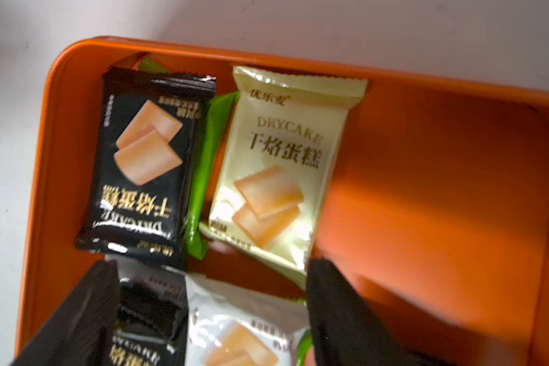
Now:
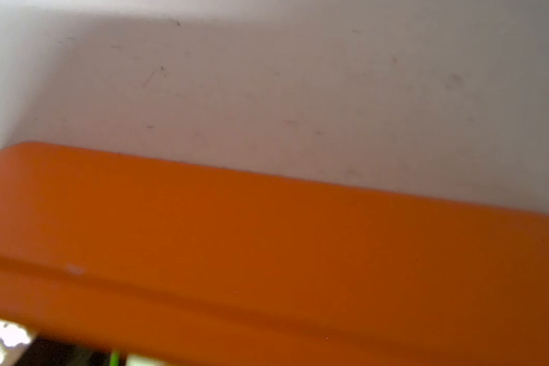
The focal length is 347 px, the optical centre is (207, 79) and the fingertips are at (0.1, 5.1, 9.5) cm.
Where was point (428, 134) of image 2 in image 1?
[424, 42]
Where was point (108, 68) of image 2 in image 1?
[219, 1]
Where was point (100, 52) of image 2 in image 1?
out of view
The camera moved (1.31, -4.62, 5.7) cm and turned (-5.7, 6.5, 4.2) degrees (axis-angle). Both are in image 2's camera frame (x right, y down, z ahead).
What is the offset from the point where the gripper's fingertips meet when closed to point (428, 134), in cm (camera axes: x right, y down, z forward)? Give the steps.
Same point in image 1: (424, 42)
Lens distortion: small
Without the rotation = (424, 42) rotated by (5.7, -6.5, -4.2) degrees = (372, -4)
Disparity in y = -4 - 134 = -138 px
Pixels from centre = -4 - 79 = -83 px
Depth = (focal length * move down - pixels from centre * move ahead) / disparity = (347 * (-4.62) - (-83) * 5.7) / (-138) = (-1603.14 - (-473.1)) / (-138) = -1130.04 / (-138) = 8.2 cm
Right of the camera = (x - centre x) * depth / focal length = (428 - 207) * 8.2 / 347 = 5.2 cm
Down from the camera = (y - centre y) * depth / focal length = (134 - 79) * 8.2 / 347 = 1.3 cm
From the fingertips = (right, down, depth) - fingertips = (5.2, 1.3, 8.2) - (0.1, 5.1, 9.5) = (5.1, -3.8, -1.3) cm
Between the fingers? no
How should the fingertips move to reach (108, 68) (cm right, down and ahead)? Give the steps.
Same point in image 1: (219, 1)
Lens distortion: small
Without the rotation = (219, 1) rotated by (5.7, -6.5, -4.2) degrees = (172, -36)
Disparity in y = -36 - 68 = -104 px
Pixels from centre = -36 - 79 = -115 px
Depth = (focal length * move down - pixels from centre * move ahead) / disparity = (347 * (-4.62) - (-115) * 5.7) / (-104) = (-1603.14 - (-655.5)) / (-104) = -947.64 / (-104) = 9.1 cm
Right of the camera = (x - centre x) * depth / focal length = (108 - 207) * 9.1 / 347 = -2.6 cm
Down from the camera = (y - centre y) * depth / focal length = (68 - 79) * 9.1 / 347 = -0.3 cm
From the fingertips = (right, down, depth) - fingertips = (-2.6, -0.3, 9.1) - (0.1, 5.1, 9.5) = (-2.7, -5.4, -0.4) cm
Between the fingers? no
